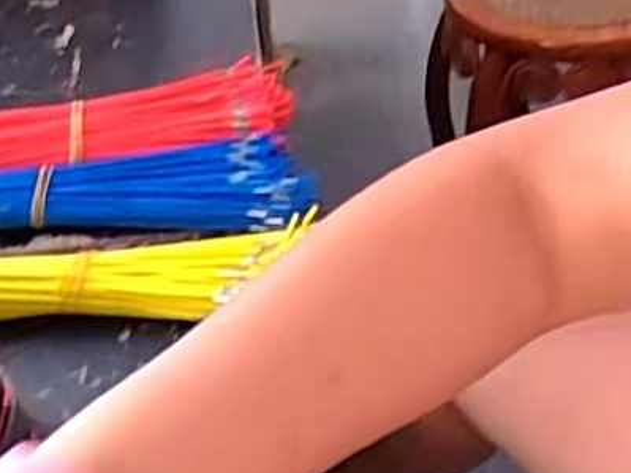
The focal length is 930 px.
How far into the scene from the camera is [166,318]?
52.1cm

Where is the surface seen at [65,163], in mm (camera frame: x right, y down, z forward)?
(-168, -49, 615)

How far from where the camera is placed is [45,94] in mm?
738

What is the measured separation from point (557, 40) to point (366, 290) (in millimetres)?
864

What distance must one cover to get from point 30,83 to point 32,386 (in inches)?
12.84

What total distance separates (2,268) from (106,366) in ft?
0.298

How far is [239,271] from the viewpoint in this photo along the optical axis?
0.519 m

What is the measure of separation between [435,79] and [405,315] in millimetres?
1036

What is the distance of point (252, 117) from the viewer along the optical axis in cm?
62.7

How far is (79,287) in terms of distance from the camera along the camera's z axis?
1.707 ft

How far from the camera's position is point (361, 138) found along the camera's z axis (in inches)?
63.14

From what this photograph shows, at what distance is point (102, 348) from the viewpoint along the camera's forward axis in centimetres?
51.9

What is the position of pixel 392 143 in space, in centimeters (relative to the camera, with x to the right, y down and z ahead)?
(12.4, -15.1, 149.1)

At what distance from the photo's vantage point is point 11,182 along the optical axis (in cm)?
59.8

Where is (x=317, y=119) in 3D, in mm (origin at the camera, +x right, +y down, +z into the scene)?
(2, -204, 1602)

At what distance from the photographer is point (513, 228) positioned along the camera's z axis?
0.295 metres
